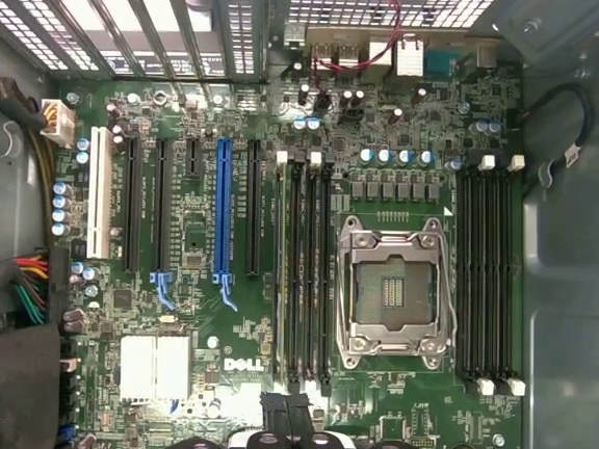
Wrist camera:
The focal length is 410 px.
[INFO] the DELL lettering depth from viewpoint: 0.28 m.
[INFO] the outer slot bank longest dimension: 0.14 m.
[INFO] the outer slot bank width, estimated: 0.04 m.
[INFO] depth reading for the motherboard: 0.29 m.
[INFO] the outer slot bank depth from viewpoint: 0.28 m.
